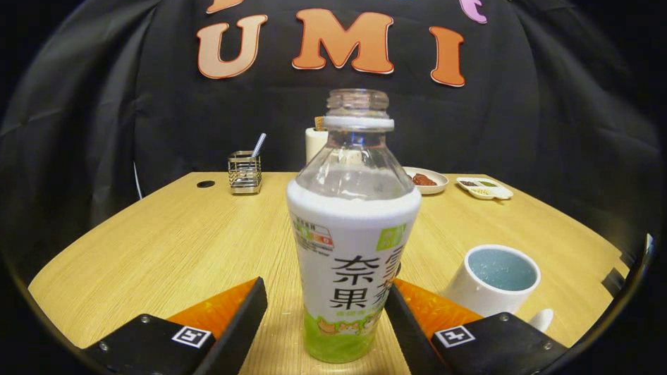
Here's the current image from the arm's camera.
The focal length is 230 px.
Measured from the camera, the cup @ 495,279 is 16.2 cm away.
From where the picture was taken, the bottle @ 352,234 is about 8.3 cm away.
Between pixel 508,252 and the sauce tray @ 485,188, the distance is 46.9 cm.
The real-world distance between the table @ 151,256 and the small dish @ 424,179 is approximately 64.5 cm.
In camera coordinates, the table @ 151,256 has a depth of 24.9 cm.
